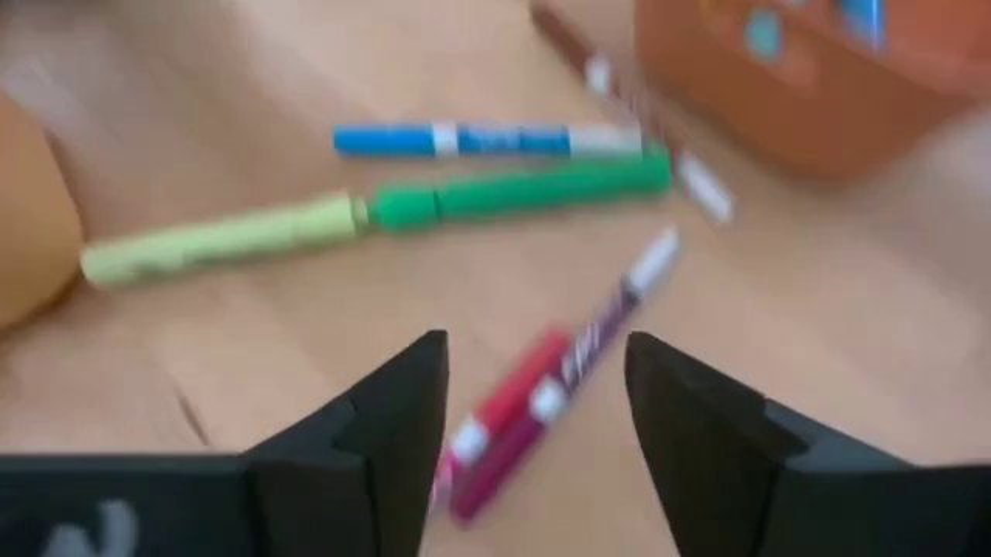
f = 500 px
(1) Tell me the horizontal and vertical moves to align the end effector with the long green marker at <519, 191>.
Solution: left by 0.0 cm, up by 1.5 cm
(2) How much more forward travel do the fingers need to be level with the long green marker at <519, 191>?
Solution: 11.9 cm
